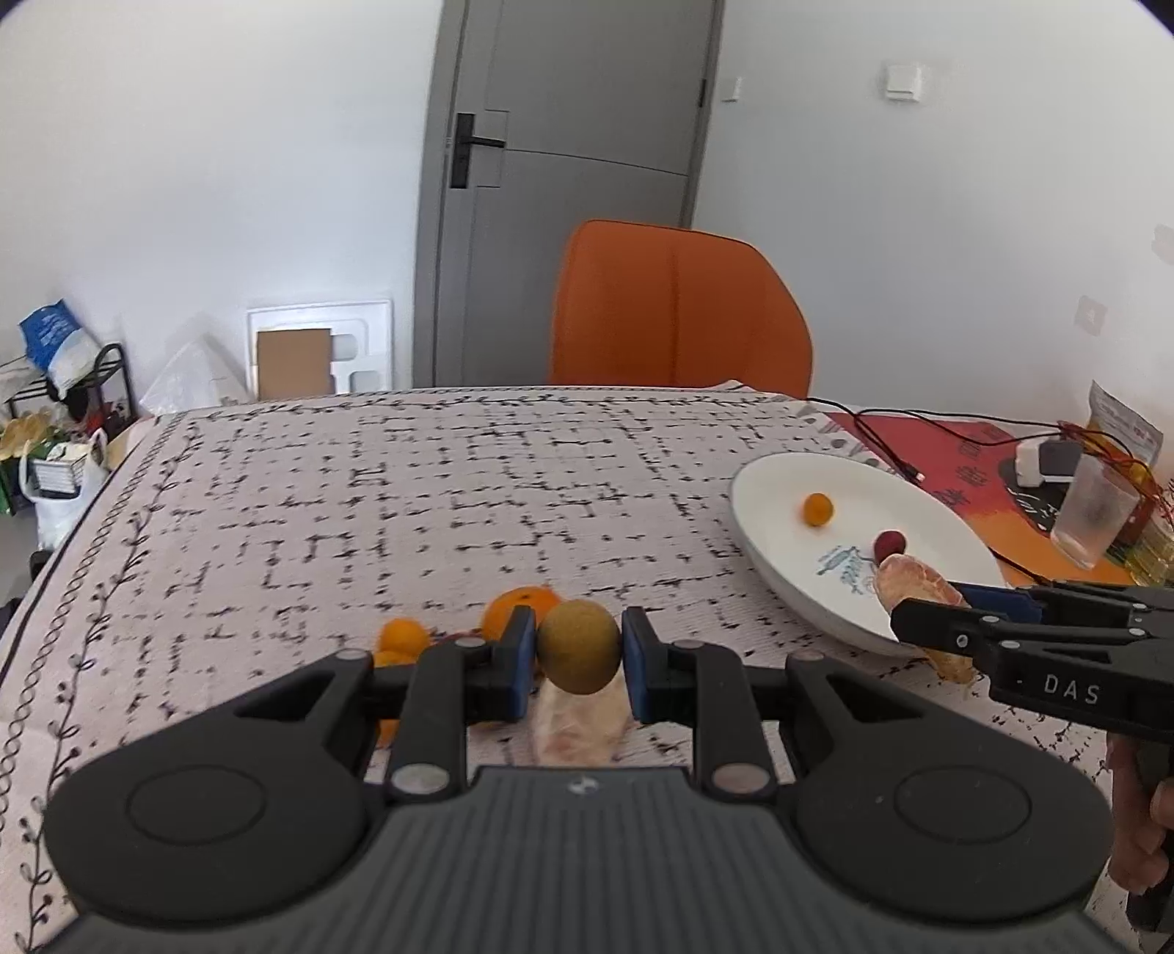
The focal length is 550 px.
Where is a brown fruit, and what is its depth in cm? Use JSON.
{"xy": [578, 644], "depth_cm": 12.9}
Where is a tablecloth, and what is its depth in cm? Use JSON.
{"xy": [441, 500], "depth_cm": 34.7}
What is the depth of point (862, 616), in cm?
29.6
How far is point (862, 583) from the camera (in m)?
0.324
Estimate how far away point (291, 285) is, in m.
1.398
